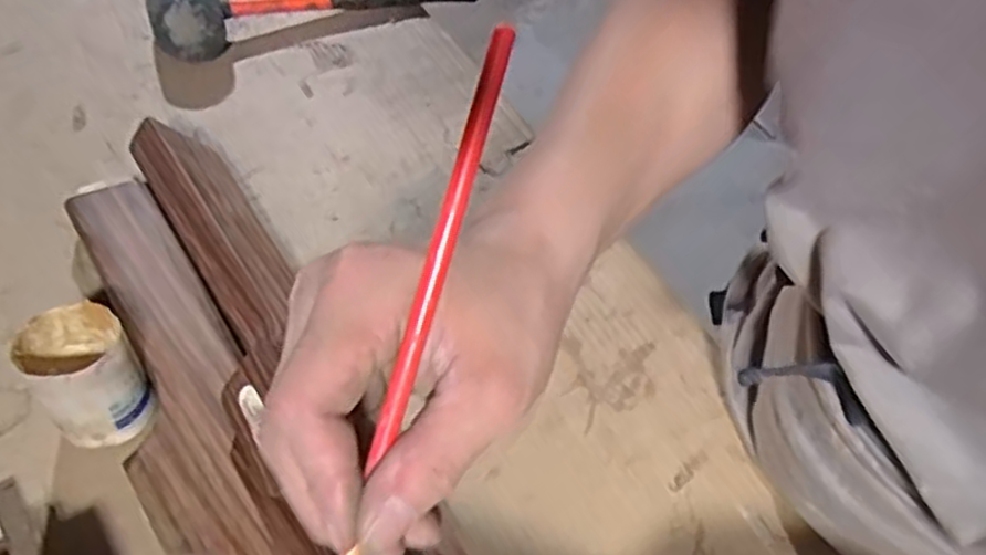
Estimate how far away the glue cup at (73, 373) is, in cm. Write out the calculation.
Edge pixels: (48, 309), (119, 445)
Actual size ≈ 9.8 cm
Size in pixels = √((119 − 48)² + (445 − 309)²) = 153 px
Focal length ≈ 830 px
Depth = focal length × actual size / size in pixels = 830 × 9.8 / 153 = 53.2 cm
